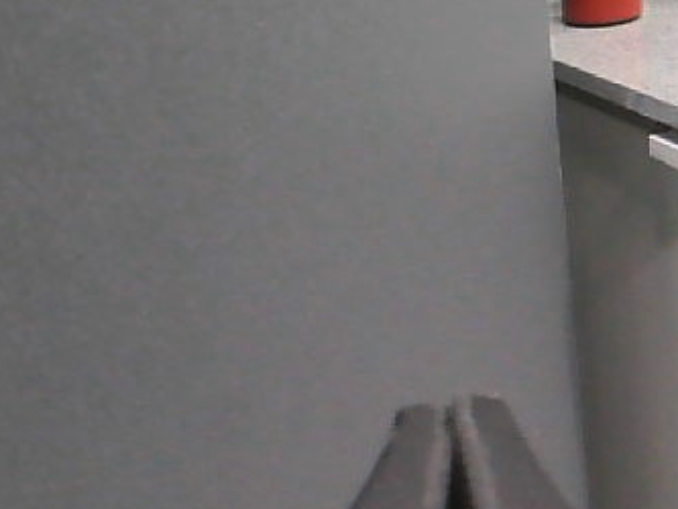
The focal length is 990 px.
For the spot at (x=326, y=214) and the spot at (x=98, y=373), which is farther from the camera?
The spot at (x=326, y=214) is the farther one.
How far off is the spot at (x=668, y=448) from whoever took this picture in centimetres?
Around 77.6 centimetres.
Would you say the spot at (x=74, y=135) lies more than 75 centimetres from where the camera is? Return a boolean.
false
How far off is the spot at (x=74, y=135) from the spot at (x=102, y=190) in centimetres?
It comes to 2.2 centimetres.
